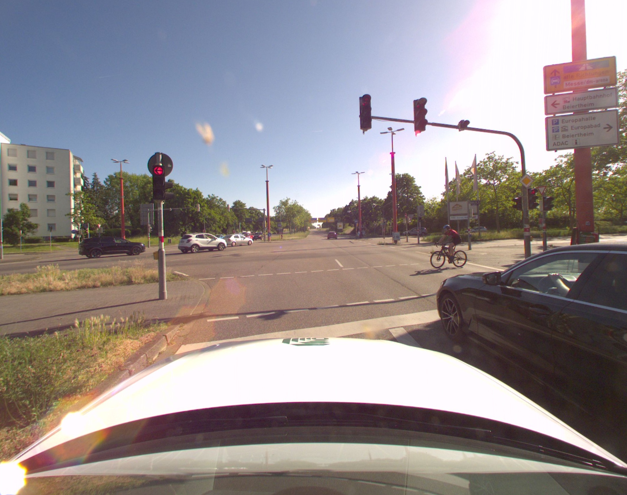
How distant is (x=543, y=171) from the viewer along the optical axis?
45.0 metres

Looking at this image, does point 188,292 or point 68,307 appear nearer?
point 68,307

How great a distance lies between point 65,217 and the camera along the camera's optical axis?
54239 millimetres

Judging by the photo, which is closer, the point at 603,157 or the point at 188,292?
the point at 188,292

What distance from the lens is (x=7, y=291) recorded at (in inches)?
311

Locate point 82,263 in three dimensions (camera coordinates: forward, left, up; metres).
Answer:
(17.37, 14.58, -0.97)

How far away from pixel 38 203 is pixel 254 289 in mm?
68167

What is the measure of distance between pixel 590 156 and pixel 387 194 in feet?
138

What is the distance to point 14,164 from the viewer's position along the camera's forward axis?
49.7 metres

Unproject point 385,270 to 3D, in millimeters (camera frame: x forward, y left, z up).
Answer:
(11331, -2801, -862)

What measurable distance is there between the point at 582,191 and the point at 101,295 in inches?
2345

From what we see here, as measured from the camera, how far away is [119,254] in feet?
74.4

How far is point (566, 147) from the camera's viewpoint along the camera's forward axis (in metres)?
9.80

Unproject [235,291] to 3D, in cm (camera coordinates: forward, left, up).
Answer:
(765, 210, -117)

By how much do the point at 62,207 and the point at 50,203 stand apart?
1.95 metres

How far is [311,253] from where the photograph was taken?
20057 mm

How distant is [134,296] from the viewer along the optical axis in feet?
23.3

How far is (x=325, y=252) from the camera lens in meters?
20.3

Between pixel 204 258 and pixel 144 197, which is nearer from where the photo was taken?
pixel 204 258

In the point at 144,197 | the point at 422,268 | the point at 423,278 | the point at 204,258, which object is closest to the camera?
the point at 423,278

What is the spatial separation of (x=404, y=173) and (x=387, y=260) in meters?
57.7

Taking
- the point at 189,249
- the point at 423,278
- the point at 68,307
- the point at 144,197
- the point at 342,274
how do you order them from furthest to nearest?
the point at 144,197, the point at 189,249, the point at 342,274, the point at 423,278, the point at 68,307

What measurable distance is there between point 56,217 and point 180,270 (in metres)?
61.5
